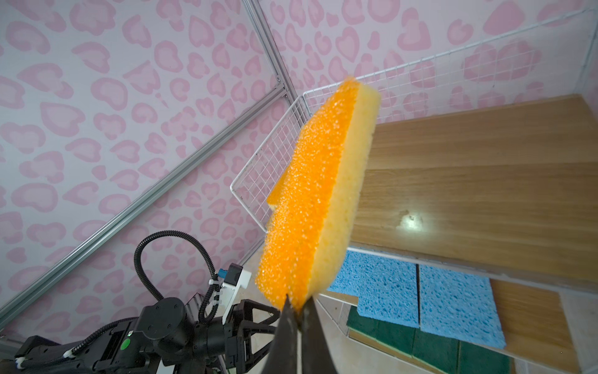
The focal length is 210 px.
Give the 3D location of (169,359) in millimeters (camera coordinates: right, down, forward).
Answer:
(-203, 255, 332)

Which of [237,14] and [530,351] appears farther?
[237,14]

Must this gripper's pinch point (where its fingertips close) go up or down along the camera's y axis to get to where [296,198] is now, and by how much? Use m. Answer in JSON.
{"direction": "up", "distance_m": 0.046}

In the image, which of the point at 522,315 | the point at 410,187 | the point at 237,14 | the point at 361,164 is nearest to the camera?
the point at 361,164

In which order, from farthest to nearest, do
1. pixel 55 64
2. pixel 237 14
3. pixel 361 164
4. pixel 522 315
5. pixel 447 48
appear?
pixel 237 14, pixel 55 64, pixel 447 48, pixel 522 315, pixel 361 164

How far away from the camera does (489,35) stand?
0.35m

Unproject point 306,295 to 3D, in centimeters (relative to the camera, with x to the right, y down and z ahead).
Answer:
(0.4, 4.0, 8.2)

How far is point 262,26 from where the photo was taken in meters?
0.67

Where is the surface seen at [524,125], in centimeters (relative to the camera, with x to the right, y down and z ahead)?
(22.2, -5.8, 20.5)

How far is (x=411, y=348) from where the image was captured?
42.2cm

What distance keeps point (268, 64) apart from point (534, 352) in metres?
0.86

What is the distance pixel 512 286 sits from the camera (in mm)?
251

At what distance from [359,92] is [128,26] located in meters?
0.70

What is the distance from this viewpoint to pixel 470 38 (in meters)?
0.37

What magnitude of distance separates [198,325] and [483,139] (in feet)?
1.60

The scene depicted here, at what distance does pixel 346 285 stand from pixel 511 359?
32.3 centimetres

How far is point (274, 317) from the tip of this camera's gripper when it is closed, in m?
0.41

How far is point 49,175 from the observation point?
1.645ft

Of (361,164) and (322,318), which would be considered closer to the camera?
(361,164)

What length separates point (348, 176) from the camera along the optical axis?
0.292ft

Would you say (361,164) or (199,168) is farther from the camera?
(199,168)

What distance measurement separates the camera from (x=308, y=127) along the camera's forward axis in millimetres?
127

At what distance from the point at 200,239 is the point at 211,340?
1.534ft

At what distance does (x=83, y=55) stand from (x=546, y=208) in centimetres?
81.2

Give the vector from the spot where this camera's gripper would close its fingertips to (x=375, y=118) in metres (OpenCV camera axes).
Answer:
(0.037, -0.081, 0.002)

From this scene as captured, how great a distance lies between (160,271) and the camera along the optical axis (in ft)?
2.35

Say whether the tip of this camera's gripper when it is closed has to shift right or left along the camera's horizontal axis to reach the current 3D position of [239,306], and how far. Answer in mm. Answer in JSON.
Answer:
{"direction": "left", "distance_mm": 114}
